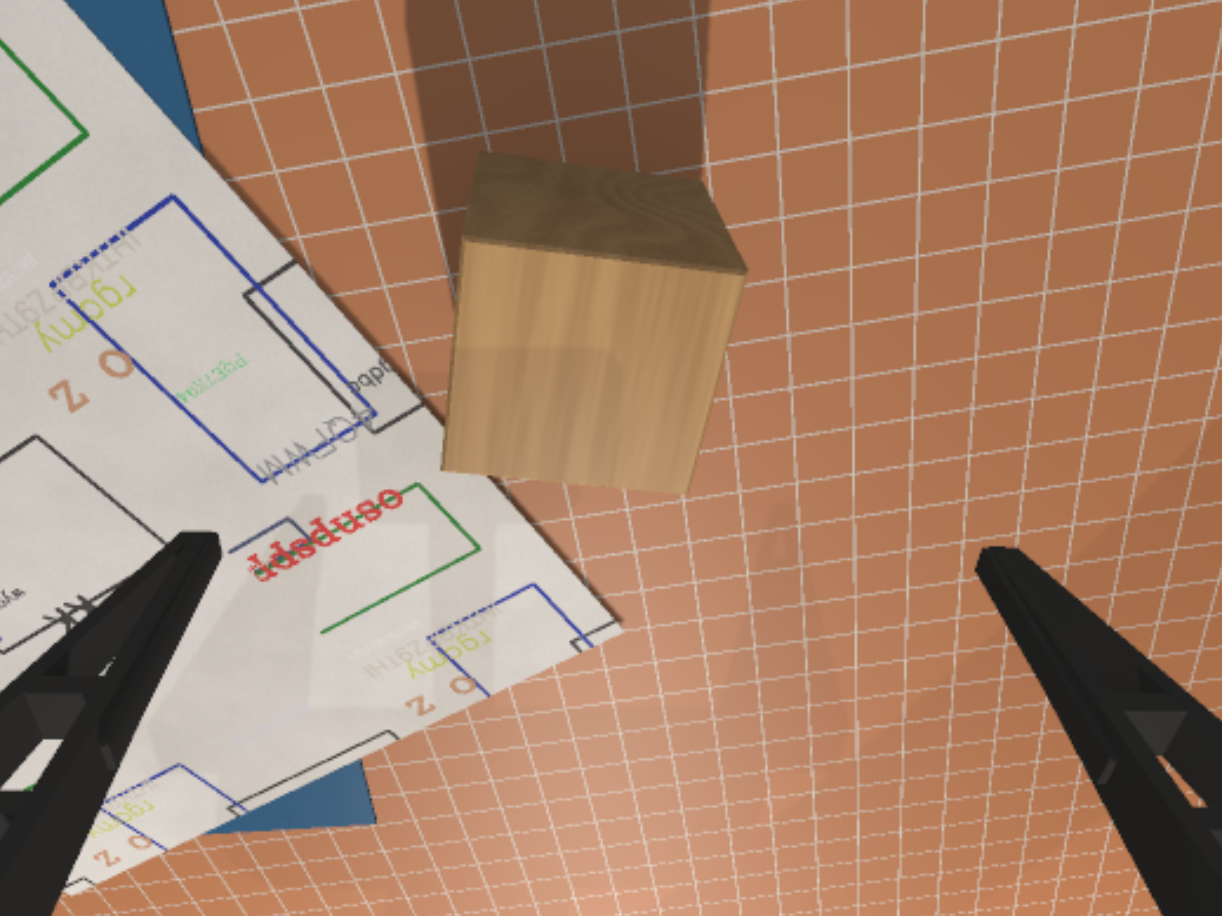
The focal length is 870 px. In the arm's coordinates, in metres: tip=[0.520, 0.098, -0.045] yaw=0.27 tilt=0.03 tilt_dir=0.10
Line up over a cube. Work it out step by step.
Cube: pixel (587, 326)
Spot straight below the gripper: (589, 414)
Gap right in the image ≈ -0.001 m
Gap up in the image ≈ 0.017 m
Image right, in the arm's axes = (cos(yaw), sin(yaw)) = (cos(0.27), sin(0.27)) = (0.964, 0.267)
Image up, in the arm's axes = (-sin(yaw), cos(yaw)) = (-0.267, 0.964)
Move = gap right × image right + gap up × image up = -0.001 × (0.964, 0.267) + 0.017 × (-0.267, 0.964) = (-0.006, 0.016) m
New position = tip + move = (0.520, 0.098) + (-0.006, 0.016) = (0.514, 0.114) m
Length of the move = √((-0.006)² + 0.016²) = 0.017 m
Lined up before moving (within 0.02 m)? 0.017 < 0.02, so yes
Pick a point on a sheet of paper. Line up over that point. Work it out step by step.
Sheet of paper: pixel (104, 401)
Spot straight below the gripper: (589, 414)
Gap right in the image ≈ -0.103 m
Gap up in the image ≈ -0.026 m
Image right, in the arm's axes = (cos(yaw), sin(yaw)) = (cos(0.27), sin(0.27)) = (0.964, 0.267)
Image up, in the arm's axes = (-sin(yaw), cos(yaw)) = (-0.267, 0.964)
Move = gap right × image right + gap up × image up = -0.103 × (0.964, 0.267) + (-0.026) × (-0.267, 0.964) = (-0.092, -0.053) m
New position = tip + move = (0.520, 0.098) + (-0.092, -0.053) = (0.428, 0.045) m
Length of the move = √((-0.092)² + (-0.053)²) = 0.106 m
Lined up before moving (within 0.02 m)? 0.106 ≥ 0.02, so no
